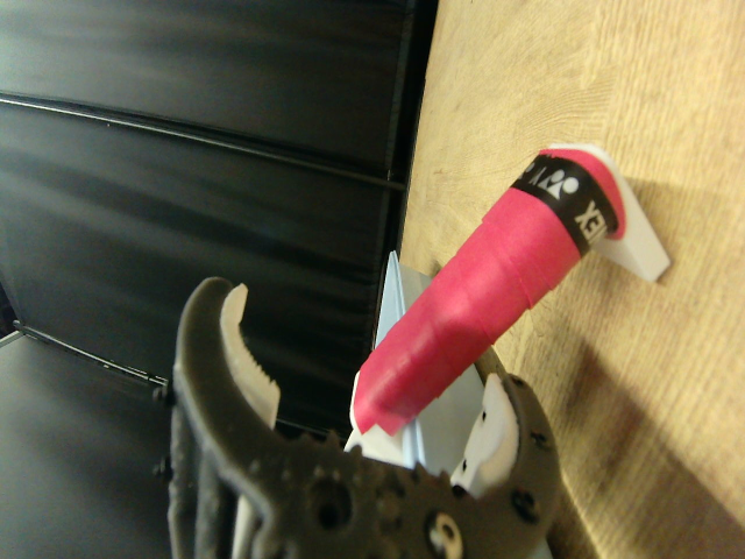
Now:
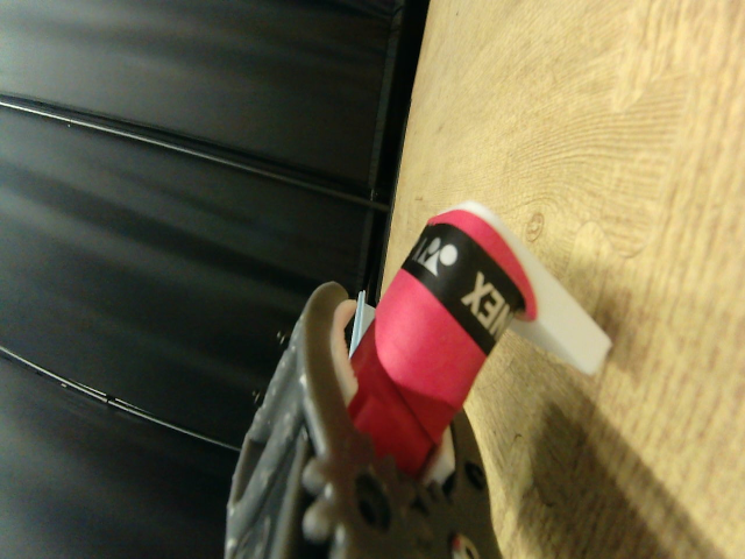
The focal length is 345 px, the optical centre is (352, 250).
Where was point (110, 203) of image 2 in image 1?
[143, 193]
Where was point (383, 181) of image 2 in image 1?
[397, 161]
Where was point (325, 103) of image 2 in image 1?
[341, 89]
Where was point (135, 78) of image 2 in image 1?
[163, 75]
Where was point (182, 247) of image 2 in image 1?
[212, 232]
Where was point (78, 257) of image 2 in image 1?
[115, 246]
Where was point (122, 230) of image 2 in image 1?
[156, 218]
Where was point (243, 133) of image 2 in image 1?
[266, 122]
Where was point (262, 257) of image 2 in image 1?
[286, 238]
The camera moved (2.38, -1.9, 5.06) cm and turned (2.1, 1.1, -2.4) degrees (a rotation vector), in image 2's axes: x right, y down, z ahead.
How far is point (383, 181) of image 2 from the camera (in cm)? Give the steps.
Match in image 1: (397, 161)
Lens distortion: small
Corrected for the turn = (397, 161) rotated by (-2.1, -1.1, 2.4) degrees = (393, 176)
Shift in x = 393 − 383 = 10 px
Pixels from centre = 393 − 352 = 41 px
Depth = (focal length × move right − pixels from centre × move ahead) ÷ shift = (345 × 2.38 − 41 × 5.06) ÷ 10 = (821.1 − 207.46) ÷ 10 = 613.64 ÷ 10 = 61.4 cm
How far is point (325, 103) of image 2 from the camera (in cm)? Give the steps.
Match in image 1: (341, 89)
Lens distortion: small
Corrected for the turn = (341, 89) rotated by (-2.1, -1.1, 2.4) degrees = (341, 104)
Shift in x = 341 − 325 = 16 px
Pixels from centre = 341 − 352 = -11 px
Depth = (focal length × move right − pixels from centre × move ahead) ÷ shift = (345 × 2.38 − (-11) × 5.06) ÷ 16 = (821.1 − (-55.66)) ÷ 16 = 876.76 ÷ 16 = 54.8 cm
